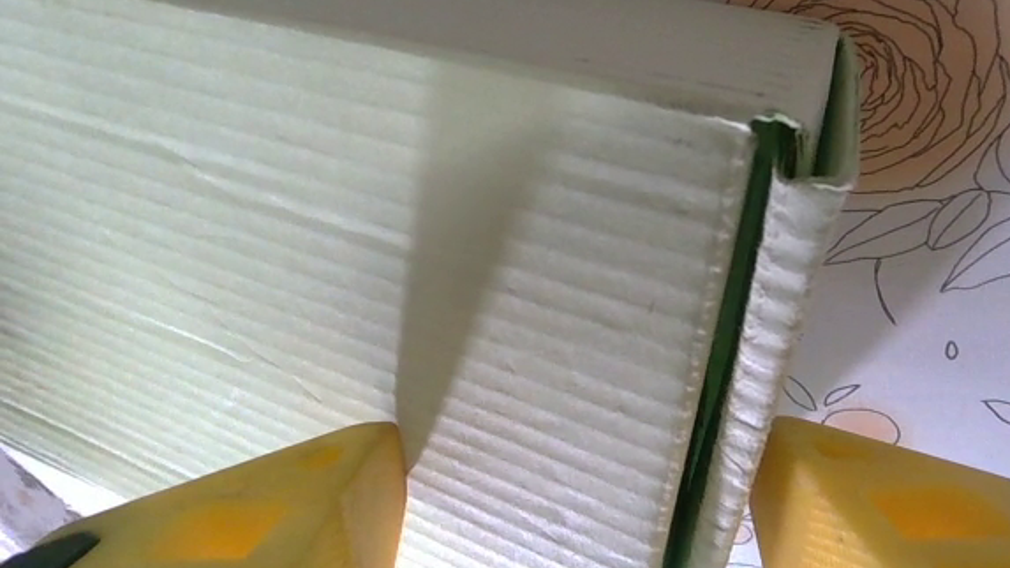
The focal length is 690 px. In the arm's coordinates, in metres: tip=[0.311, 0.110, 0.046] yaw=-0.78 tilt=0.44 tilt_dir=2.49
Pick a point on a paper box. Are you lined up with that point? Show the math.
Paper box: at (323, 187)
Where the gripper would land: (578, 454)
Gap right in the image ~ -0.028 m
Gap up in the image ~ 0.038 m
Image right, in the arm's axes = (cos(yaw), sin(yaw)) = (cos(-0.78), sin(-0.78)) = (0.711, -0.703)
Image up, in the arm's axes = (-sin(yaw), cos(yaw)) = (0.703, 0.711)
Move = gap right * image right + gap up * image up = -0.028 * (0.711, -0.703) + 0.038 * (0.703, 0.711) = (0.007, 0.047) m
New position = tip + move = (0.311, 0.110) + (0.007, 0.047) = (0.318, 0.157) m
Distance to move = sqrt(0.007**2 + 0.047**2) = 0.048 m
Lined up (within 0.02 m)? 0.048 >= 0.02, so no
